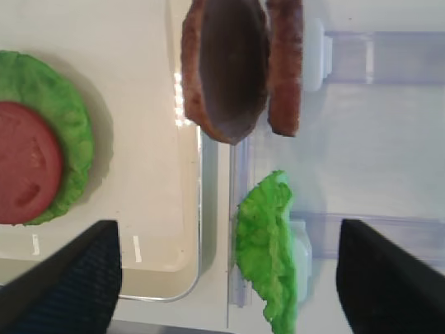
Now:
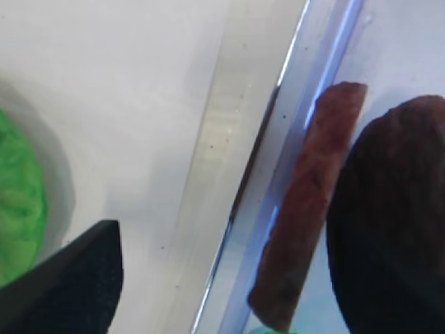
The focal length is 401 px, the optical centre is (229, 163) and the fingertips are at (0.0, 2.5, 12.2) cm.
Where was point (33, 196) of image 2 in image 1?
[79, 112]
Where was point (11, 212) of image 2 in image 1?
[71, 125]
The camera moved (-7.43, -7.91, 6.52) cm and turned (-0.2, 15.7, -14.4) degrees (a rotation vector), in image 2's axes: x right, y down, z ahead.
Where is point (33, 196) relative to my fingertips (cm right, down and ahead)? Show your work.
Match in image 1: (79, 112)
Lens distortion: small
With the camera's turn undone = (79, 112) rotated by (0.2, -15.7, 14.4) degrees = (-42, 46)
Disparity in y = 46 - 196 = -150 px
Pixels from centre = 46 - 163 = -117 px
Depth = (focal length * move down - pixels from centre * move ahead) / disparity = (401 * (-7.91) - (-117) * 6.52) / (-150) = (-3171.91 - (-762.84)) / (-150) = -2409.07 / (-150) = 16.1 cm
Right of the camera = (x - centre x) * depth / focal length = (33 - 229) * 16.1 / 401 = -7.9 cm
Down from the camera = (y - centre y) * depth / focal length = (196 - 163) * 16.1 / 401 = 1.3 cm
From the fingertips = (right, down, depth) - fingertips = (-7.9, 1.3, 16.1) - (0.0, 2.5, 12.2) = (-7.9, -1.2, 3.9) cm
Between the fingers? no
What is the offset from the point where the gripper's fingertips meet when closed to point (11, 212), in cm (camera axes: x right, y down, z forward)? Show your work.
Match in image 1: (71, 125)
Lens distortion: small
With the camera's turn undone = (71, 125) rotated by (0.2, -15.7, 14.4) degrees = (-56, 58)
Disparity in y = 58 - 212 = -154 px
Pixels from centre = 58 - 163 = -105 px
Depth = (focal length * move down - pixels from centre * move ahead) / disparity = (401 * (-7.91) - (-105) * 6.52) / (-154) = (-3171.91 - (-684.6)) / (-154) = -2487.31 / (-154) = 16.2 cm
Right of the camera: about -8.7 cm
Down from the camera: about 1.9 cm
From the fingertips = (right, down, depth) - fingertips = (-8.7, 1.9, 16.2) - (0.0, 2.5, 12.2) = (-8.7, -0.6, 4.0) cm
Between the fingers? no
